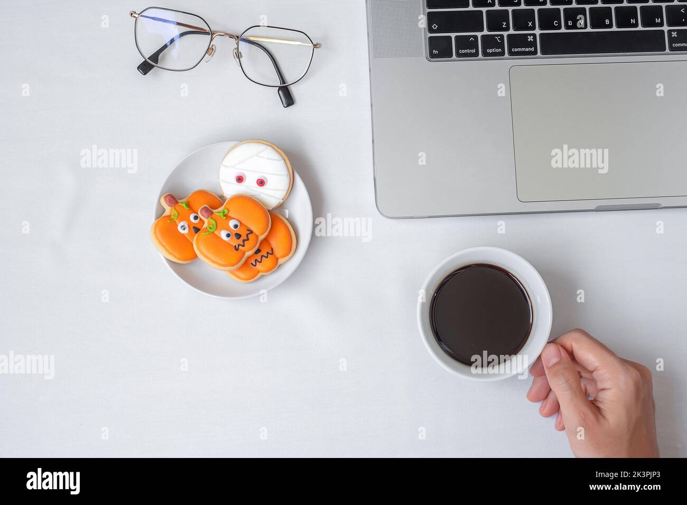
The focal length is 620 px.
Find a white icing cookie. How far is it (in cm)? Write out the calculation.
Position in the image: (257, 172)
Endpoints: (222, 161), (293, 184)
Apparent size = √((293 - 222)² + (184 - 161)²) = 75 px
True size ≈ 5.4 cm
Distance = focal length · true size / apparent size = 620 · 5.4 / 75 = 44.6 cm
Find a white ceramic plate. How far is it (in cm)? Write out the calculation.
Position in the image: (209, 180)
Endpoints: (181, 161), (280, 283)
Apparent size = √((280 - 181)² + (283 - 161)²) = 157 px
True size ≈ 11.7 cm
Distance = focal length · true size / apparent size = 620 · 11.7 / 157 = 46.2 cm
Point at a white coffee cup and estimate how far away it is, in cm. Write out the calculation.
Position in the image: (535, 300)
Endpoints: (459, 251), (523, 376)
Apparent size = √((523 - 459)² + (376 - 251)²) = 140 px
True size ≈ 9.7 cm
Distance = focal length · true size / apparent size = 620 · 9.7 / 140 = 43.0 cm
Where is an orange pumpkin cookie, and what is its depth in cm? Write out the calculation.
Position in the image: (231, 231)
Endpoints: (203, 260), (260, 203)
Apparent size = √((260 - 203)² + (260 - 203)²) = 81 px
True size ≈ 5.7 cm
Distance = focal length · true size / apparent size = 620 · 5.7 / 81 = 43.6 cm
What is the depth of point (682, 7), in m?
0.46
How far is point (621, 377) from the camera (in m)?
0.44
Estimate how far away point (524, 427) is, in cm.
46.9
